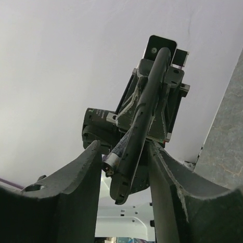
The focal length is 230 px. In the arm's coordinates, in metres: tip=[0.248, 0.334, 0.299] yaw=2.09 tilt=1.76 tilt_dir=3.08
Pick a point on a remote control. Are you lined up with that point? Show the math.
Remote control: pixel (152, 87)
Going straight down, the gripper lands at: (125, 144)
Error right in the picture ≈ 0.037 m
Error up in the picture ≈ 0.038 m
Picture right, in the arm's axes = (cos(yaw), sin(yaw)) = (cos(2.09), sin(2.09)) = (-0.496, 0.868)
Picture up, in the arm's axes = (-sin(yaw), cos(yaw)) = (-0.868, -0.496)
Move = error right * picture right + error up * picture up = 0.037 * (-0.496, 0.868) + 0.038 * (-0.868, -0.496) = (-0.051, 0.013) m
New position = tip + move = (0.248, 0.334) + (-0.051, 0.013) = (0.197, 0.347) m
Distance to move = sqrt((-0.051)^2 + 0.013^2) = 0.053 m
Lined up (within 0.02 m)? 0.053 >= 0.02, so no
